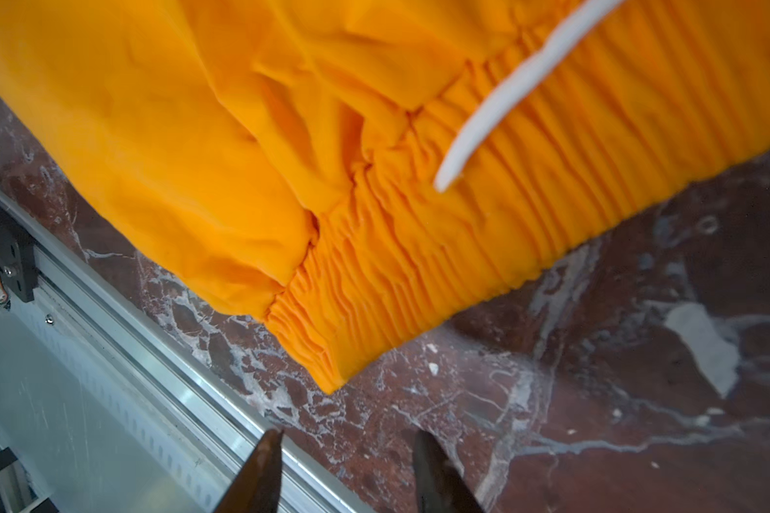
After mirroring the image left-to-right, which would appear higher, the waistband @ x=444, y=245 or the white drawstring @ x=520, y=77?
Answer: the white drawstring
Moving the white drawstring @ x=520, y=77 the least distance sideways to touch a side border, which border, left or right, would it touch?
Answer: right
